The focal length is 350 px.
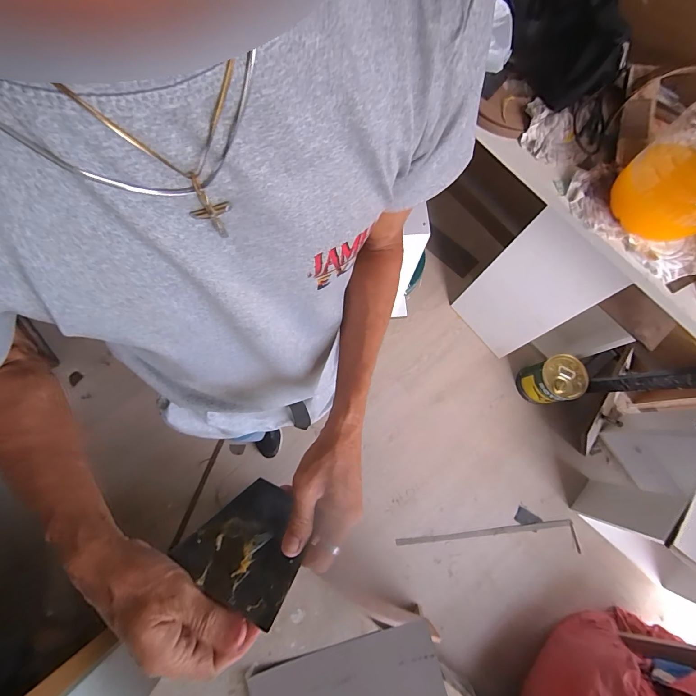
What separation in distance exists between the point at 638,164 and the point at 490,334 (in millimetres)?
826

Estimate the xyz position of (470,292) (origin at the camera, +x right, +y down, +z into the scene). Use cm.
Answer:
(48.9, -22.1, 138.8)

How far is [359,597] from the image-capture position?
0.993 metres

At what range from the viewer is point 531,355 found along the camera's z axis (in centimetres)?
144.1

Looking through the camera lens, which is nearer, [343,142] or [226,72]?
[226,72]

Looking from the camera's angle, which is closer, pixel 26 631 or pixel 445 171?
pixel 445 171

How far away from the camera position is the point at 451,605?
1280 millimetres

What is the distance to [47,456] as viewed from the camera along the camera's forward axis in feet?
0.977

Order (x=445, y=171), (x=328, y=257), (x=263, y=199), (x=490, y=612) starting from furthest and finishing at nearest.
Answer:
(x=490, y=612) → (x=445, y=171) → (x=328, y=257) → (x=263, y=199)

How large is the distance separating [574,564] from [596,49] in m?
1.622

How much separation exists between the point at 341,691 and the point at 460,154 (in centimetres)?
101.1

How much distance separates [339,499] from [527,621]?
1.504 m

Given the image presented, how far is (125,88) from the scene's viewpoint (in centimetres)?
12.6

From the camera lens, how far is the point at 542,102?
2.654 ft

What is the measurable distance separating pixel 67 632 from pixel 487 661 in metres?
1.489

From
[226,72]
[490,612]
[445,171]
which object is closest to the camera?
[226,72]

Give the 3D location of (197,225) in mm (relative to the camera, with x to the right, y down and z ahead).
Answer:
(-81, -66, 186)

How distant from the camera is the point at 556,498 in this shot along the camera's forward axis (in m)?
1.380

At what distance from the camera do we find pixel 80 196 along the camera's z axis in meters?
0.149

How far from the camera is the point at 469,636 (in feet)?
4.111

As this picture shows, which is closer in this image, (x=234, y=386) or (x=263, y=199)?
(x=263, y=199)

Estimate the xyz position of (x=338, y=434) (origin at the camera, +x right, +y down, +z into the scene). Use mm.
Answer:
(-9, 82, 329)

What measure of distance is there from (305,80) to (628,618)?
1891mm
